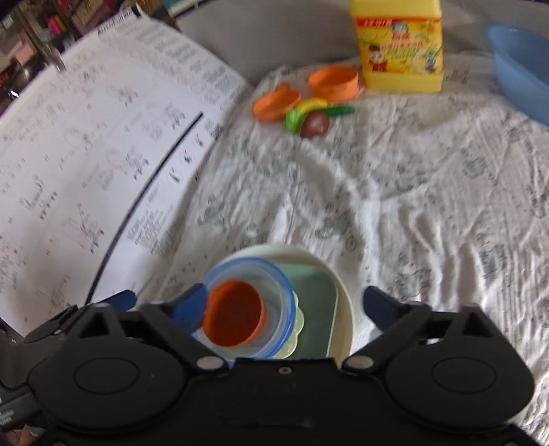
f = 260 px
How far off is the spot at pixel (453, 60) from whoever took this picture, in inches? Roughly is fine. It's 14 inches away.
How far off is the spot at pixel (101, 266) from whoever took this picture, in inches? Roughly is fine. It's 13 inches away.
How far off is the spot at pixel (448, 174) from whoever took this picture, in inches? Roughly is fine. It's 11 inches away.
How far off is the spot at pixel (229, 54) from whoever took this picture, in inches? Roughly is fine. It's 22 inches away.
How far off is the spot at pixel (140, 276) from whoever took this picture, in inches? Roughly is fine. It's 14 inches away.
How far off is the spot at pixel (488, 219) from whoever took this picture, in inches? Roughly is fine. It's 9 inches away.
